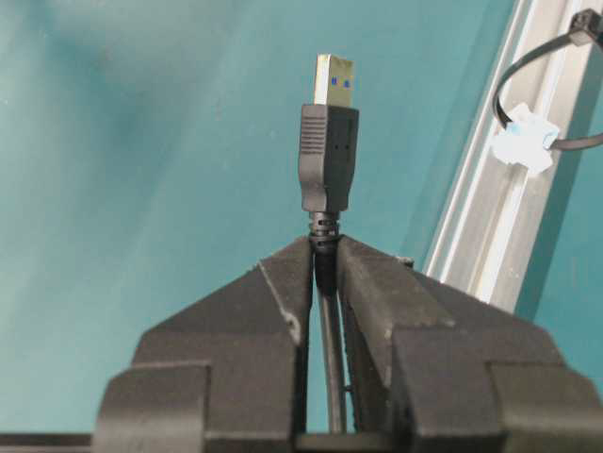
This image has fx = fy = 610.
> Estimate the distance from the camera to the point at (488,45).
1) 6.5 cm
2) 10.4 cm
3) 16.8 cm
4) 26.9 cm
4) 26.9 cm
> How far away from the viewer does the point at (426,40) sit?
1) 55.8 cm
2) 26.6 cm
2) 26.6 cm
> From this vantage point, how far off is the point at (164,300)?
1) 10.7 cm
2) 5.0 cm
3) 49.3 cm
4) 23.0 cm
4) 23.0 cm
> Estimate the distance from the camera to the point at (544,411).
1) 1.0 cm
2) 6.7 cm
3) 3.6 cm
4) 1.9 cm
2) 6.7 cm
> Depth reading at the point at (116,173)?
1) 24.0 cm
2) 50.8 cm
1) 24.0 cm
